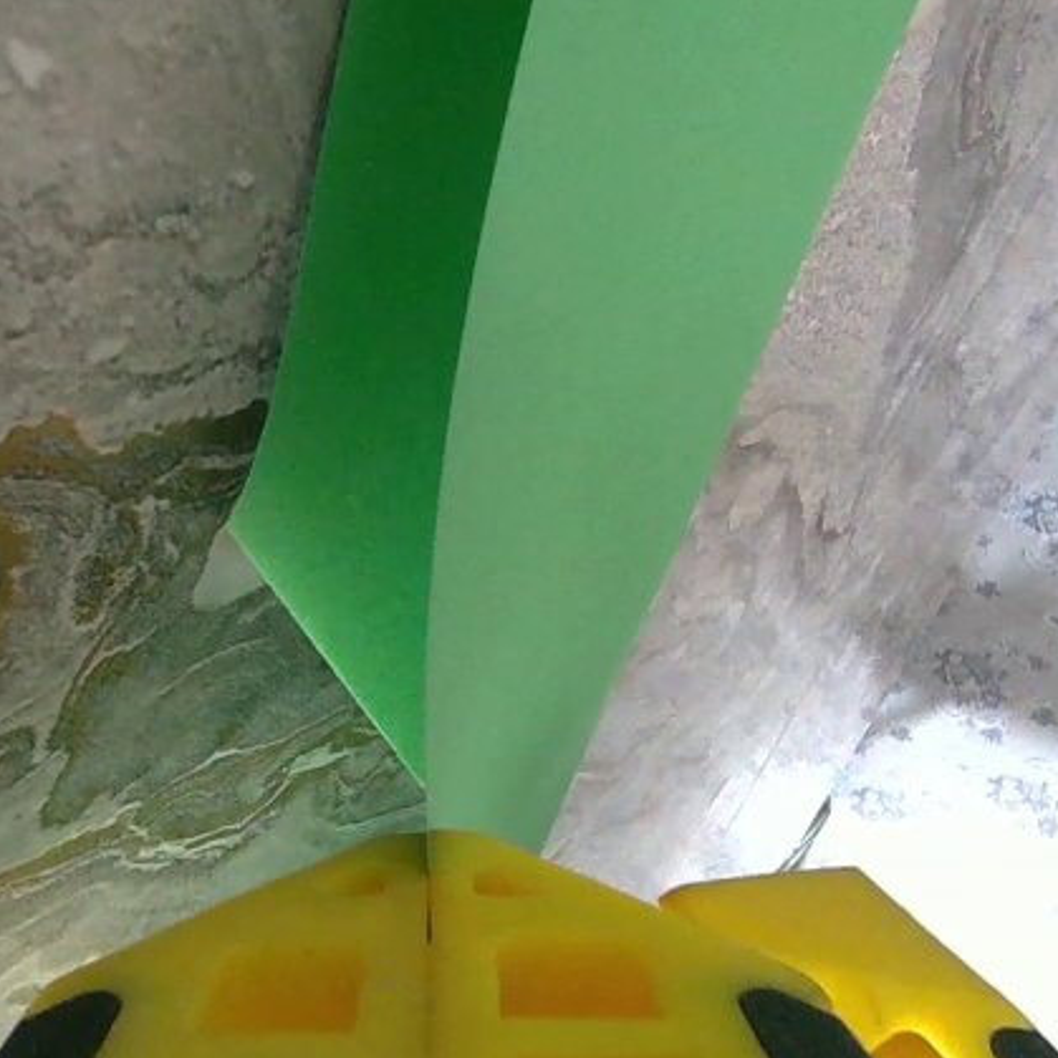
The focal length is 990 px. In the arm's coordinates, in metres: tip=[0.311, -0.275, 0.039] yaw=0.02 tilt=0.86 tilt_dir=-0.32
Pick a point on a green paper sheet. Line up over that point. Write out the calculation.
Green paper sheet: at (594, 109)
Going straight down, the gripper lands at: (251, 744)
Offset right in the image ≈ 0.043 m
Offset up in the image ≈ 0.057 m
Image right, in the arm's axes = (cos(yaw), sin(yaw)) = (cos(0.02), sin(0.02)) = (1.000, 0.020)
Image up, in the arm's axes = (-sin(yaw), cos(yaw)) = (-0.020, 1.000)
Move = offset right · image right + offset up · image up = 0.043 · (1.000, 0.020) + 0.057 · (-0.020, 1.000) = (0.042, 0.058) m
New position = tip + move = (0.311, -0.275) + (0.042, 0.058) = (0.353, -0.217) m
Length of the move = √(0.042² + 0.058²) = 0.072 m
Lined up before moving (within 0.02 m)? 0.072 ≥ 0.02, so no
